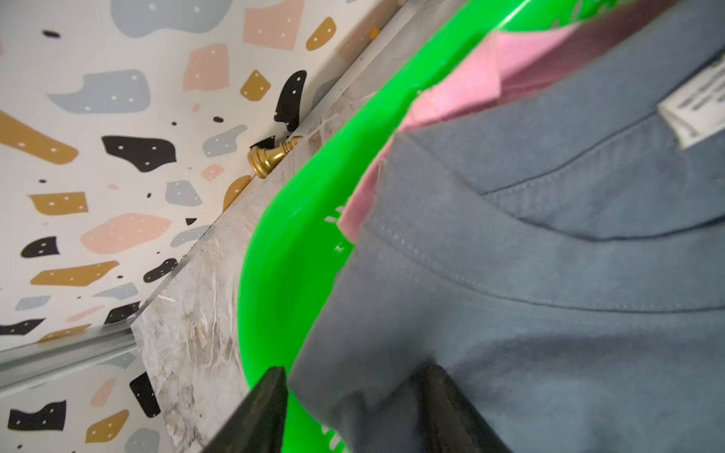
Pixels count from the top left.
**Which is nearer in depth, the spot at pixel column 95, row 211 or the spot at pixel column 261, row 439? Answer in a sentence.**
Comparing the spot at pixel column 95, row 211 and the spot at pixel column 261, row 439, the smaller distance from the camera belongs to the spot at pixel column 261, row 439.

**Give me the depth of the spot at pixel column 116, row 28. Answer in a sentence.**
The camera is separated from the spot at pixel column 116, row 28 by 122 millimeters.

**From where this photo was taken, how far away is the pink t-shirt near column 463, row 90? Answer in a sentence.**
The pink t-shirt near column 463, row 90 is at a depth of 83 millimeters.

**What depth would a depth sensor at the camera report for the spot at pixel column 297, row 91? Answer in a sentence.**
The camera's distance to the spot at pixel column 297, row 91 comes out to 210 millimeters.

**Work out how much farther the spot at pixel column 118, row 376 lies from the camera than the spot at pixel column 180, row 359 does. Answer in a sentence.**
The distance from the camera to the spot at pixel column 118, row 376 exceeds that to the spot at pixel column 180, row 359 by 56 millimeters.

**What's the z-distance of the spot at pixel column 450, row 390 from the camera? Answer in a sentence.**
The distance between the lens and the spot at pixel column 450, row 390 is 77 millimeters.

